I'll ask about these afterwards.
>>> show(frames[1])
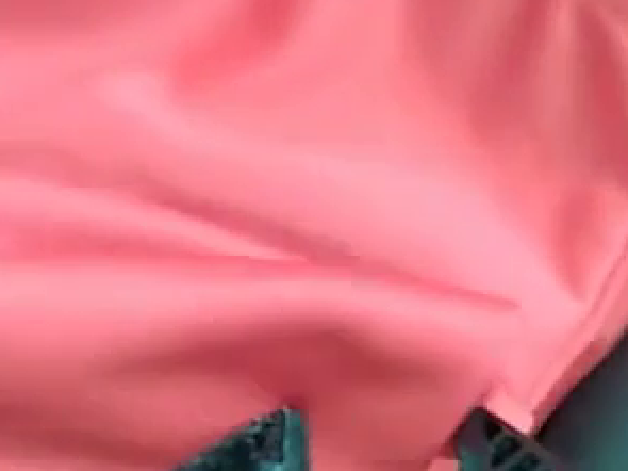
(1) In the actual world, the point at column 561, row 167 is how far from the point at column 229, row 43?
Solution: 4.7 cm.
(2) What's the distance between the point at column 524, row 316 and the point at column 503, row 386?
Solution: 1.0 cm.
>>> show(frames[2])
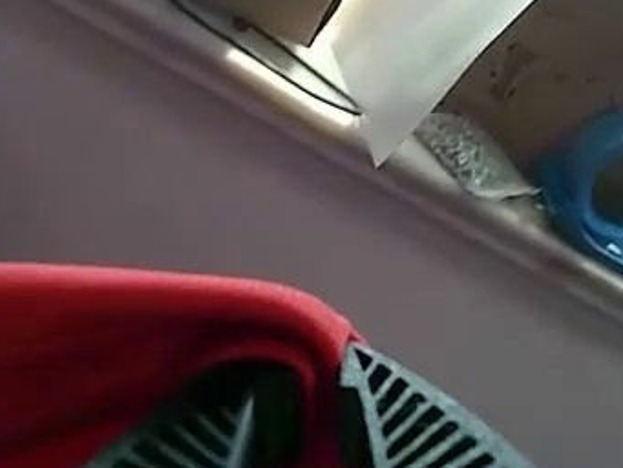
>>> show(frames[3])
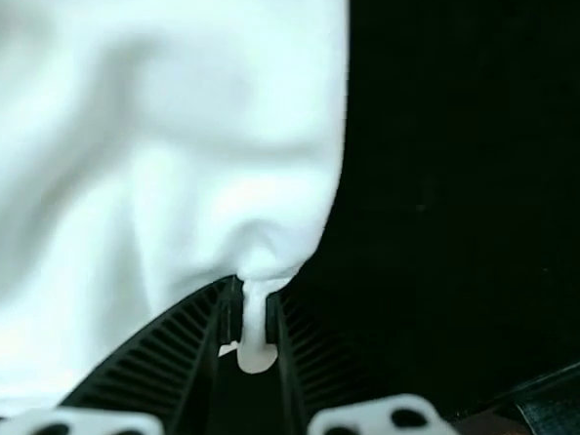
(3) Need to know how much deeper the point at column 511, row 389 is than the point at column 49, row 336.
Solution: 2.5 cm.
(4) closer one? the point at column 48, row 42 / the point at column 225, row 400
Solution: The point at column 48, row 42.
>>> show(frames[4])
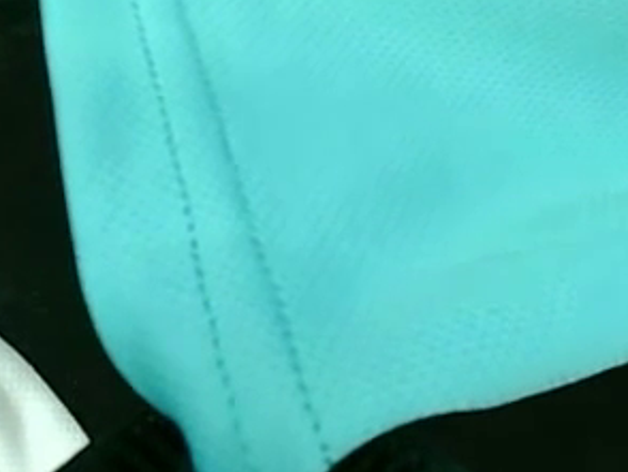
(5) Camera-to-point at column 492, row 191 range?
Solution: 14.9 cm.
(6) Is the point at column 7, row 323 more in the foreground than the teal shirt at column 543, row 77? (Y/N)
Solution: N.
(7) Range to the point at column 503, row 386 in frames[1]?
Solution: 12.4 cm.
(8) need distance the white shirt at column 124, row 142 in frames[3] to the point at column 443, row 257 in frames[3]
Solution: 10.5 cm.
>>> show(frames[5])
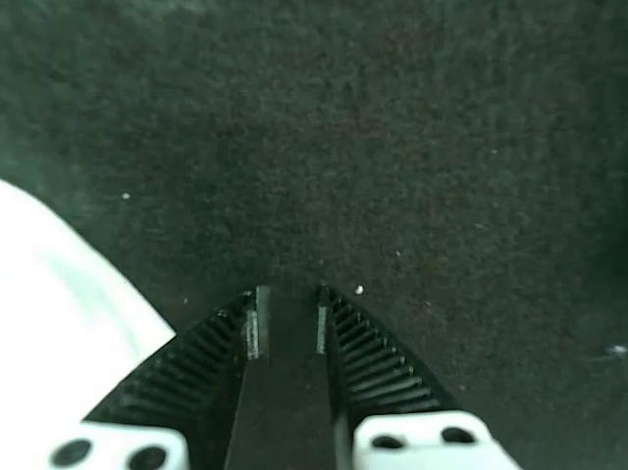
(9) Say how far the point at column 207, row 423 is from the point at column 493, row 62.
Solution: 10.2 cm.
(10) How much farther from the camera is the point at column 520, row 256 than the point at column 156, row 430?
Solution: 5.6 cm.
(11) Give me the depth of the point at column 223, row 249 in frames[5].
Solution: 12.6 cm.
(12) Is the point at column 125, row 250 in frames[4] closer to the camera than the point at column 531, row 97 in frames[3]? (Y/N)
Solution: N.
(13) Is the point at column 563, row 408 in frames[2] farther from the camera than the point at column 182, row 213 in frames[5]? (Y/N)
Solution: Y.
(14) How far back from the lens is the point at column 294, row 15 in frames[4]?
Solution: 14.3 cm.
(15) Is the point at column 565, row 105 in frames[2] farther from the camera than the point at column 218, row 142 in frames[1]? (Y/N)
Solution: Y.
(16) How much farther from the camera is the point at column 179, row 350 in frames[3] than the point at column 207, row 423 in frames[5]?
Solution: 3.2 cm.
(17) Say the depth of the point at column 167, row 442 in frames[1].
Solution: 13.3 cm.
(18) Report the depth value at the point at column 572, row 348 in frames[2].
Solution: 52.9 cm.
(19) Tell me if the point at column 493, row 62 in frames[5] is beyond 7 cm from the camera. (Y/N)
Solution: Y.
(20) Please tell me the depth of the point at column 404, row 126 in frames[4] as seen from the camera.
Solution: 14.7 cm.
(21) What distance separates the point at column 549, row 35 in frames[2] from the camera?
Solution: 49.1 cm.
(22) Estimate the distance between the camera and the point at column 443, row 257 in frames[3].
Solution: 13.7 cm.
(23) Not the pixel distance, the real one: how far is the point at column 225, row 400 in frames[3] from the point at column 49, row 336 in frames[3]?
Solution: 6.8 cm.
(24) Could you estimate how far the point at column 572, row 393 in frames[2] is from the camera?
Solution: 55.0 cm.
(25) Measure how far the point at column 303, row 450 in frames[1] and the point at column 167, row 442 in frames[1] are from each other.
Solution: 2.1 cm.
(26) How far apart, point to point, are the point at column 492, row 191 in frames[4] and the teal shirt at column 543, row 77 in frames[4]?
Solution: 2.0 cm.
